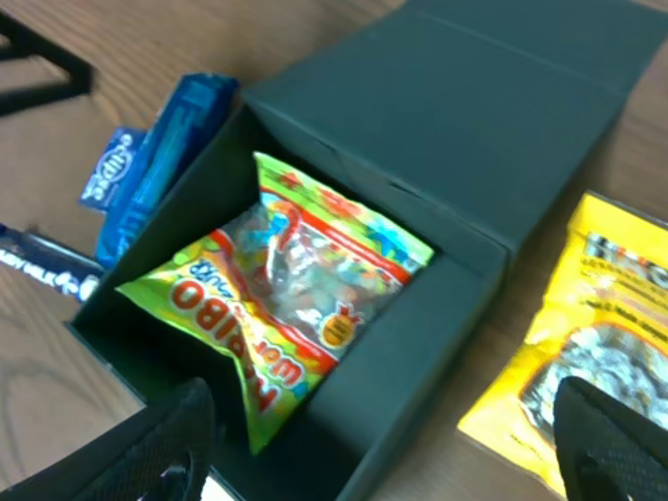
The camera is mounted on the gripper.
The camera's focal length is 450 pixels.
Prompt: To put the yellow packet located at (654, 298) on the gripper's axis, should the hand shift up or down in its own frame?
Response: down

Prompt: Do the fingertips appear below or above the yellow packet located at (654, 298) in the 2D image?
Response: below

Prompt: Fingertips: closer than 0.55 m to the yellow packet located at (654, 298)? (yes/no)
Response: yes

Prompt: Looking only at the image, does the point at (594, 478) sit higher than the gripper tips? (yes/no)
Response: no

